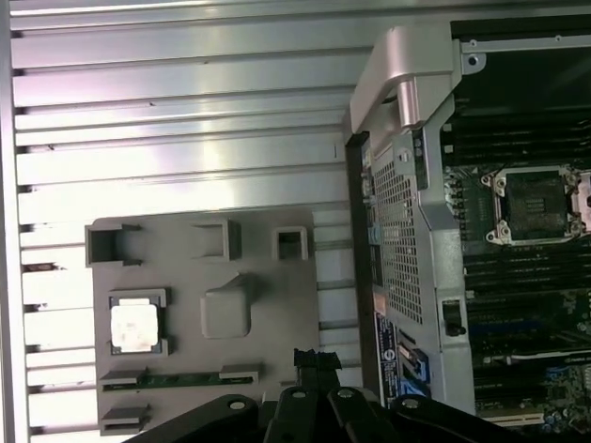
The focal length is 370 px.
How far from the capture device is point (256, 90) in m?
0.379

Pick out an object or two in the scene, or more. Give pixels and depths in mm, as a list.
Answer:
- cpu [135,327]: 344 mm

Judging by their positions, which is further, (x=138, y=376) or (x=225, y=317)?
(x=138, y=376)

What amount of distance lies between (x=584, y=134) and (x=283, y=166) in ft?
0.972

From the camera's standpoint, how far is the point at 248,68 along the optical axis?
38.0 cm

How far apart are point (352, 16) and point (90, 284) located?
381 millimetres

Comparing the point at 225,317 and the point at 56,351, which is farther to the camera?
the point at 56,351

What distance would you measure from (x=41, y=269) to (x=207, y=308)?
0.248 meters

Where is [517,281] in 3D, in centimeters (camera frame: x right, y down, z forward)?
(21.5, 5.8, 35.6)

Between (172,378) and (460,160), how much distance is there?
1.141ft

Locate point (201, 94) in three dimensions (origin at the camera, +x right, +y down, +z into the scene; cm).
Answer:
(-9.5, -12.9, 37.8)

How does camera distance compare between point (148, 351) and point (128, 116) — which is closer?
point (148, 351)

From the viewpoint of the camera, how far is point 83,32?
37.8cm

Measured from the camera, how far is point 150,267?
361 mm

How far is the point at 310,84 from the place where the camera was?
0.381 meters

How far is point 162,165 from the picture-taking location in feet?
1.222

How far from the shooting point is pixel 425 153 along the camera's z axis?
0.224 metres

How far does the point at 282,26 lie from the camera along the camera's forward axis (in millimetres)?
383
